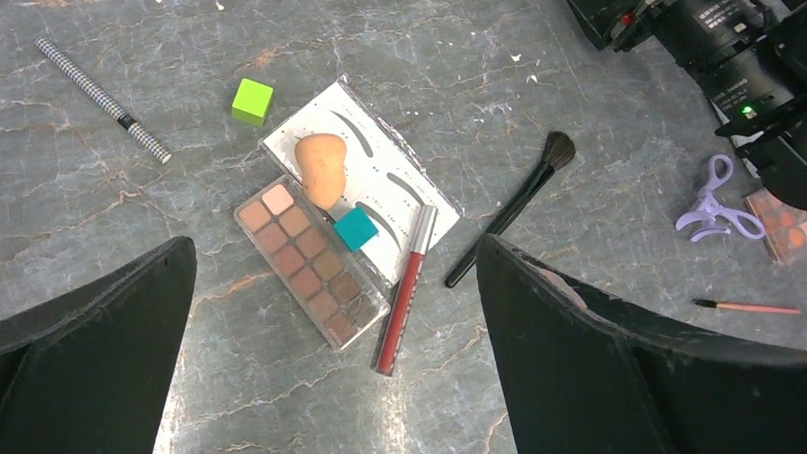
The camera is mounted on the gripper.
If a plate must go to the left of both the lilac scissors and the long brown eyeshadow palette in the image, which one must it go beside, the long brown eyeshadow palette or the lilac scissors?
A) the lilac scissors
B) the long brown eyeshadow palette
B

Would the long brown eyeshadow palette have to move rightward in the image to sit directly above or below the lilac scissors?
A) yes
B) no
A

